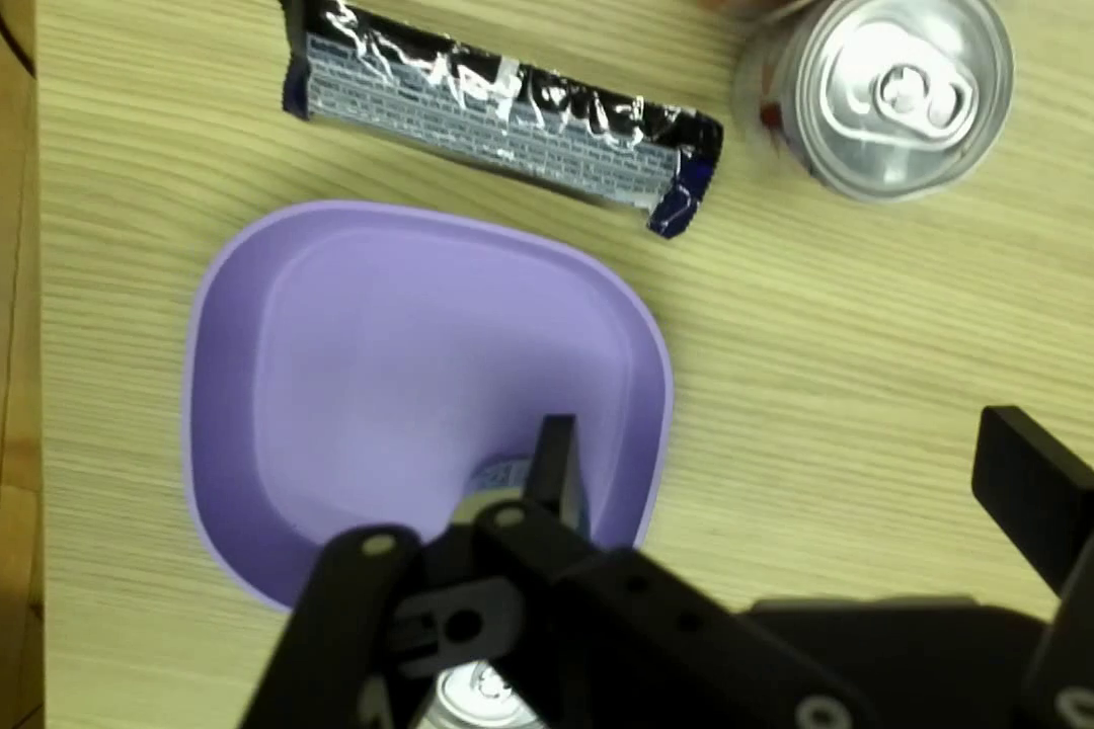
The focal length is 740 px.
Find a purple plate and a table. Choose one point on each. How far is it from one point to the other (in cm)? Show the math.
Purple plate: pixel (419, 303), depth: about 29.9 cm
Table: pixel (844, 333), depth: about 31.1 cm
Offset in the image plane: about 17.5 cm
Depth offset = 31.1 - 29.9 = 1.2 cm
Total distance = sqrt(offset in the image plane^2 + depth offset^2) = sqrt(17.5^2 + 1.2^2) = 17.5 cm
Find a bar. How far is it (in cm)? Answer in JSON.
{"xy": [499, 117], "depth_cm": 26.0}
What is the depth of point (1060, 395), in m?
0.323
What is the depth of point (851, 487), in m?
0.336
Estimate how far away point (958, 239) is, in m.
0.300
